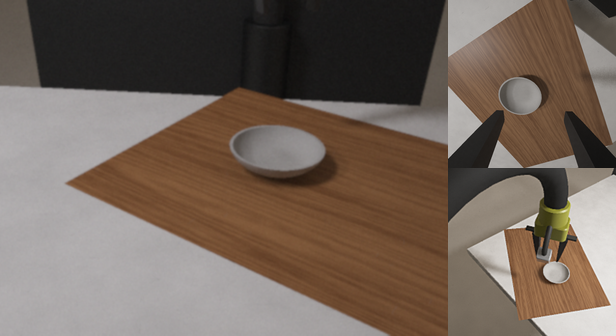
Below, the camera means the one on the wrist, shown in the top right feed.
i need the depth for the bowl at (519,96)
Report lengths in centimetres. Tell me briefly. It's 23.3 centimetres away.
i need the depth for the point at (545,72)
Report lengths in centimetres. Tell me briefly. It's 21.1 centimetres away.
i need the depth for the point at (608,142)
Report lengths in centimetres. Tell me briefly. It's 28.1 centimetres away.
